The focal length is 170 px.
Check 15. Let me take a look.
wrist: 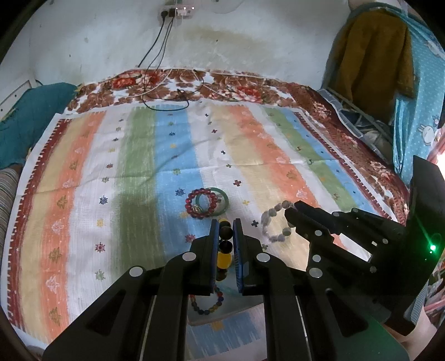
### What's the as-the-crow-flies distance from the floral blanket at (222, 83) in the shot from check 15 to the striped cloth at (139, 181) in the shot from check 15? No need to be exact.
~72 centimetres.

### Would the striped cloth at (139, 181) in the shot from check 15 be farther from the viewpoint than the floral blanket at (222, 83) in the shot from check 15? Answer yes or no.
No.

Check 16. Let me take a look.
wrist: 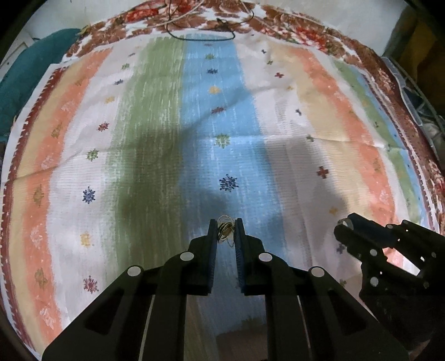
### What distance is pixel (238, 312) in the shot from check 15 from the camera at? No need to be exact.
~23 centimetres.

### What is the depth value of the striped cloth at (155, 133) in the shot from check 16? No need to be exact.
~22 centimetres.

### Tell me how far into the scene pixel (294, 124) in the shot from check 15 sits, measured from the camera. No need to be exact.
~76 centimetres.

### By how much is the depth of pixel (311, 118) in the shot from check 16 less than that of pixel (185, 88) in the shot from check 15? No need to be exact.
48 centimetres.

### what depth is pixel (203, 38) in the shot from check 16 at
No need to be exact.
~34 centimetres.

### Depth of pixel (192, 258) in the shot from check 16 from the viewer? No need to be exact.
~8 centimetres.

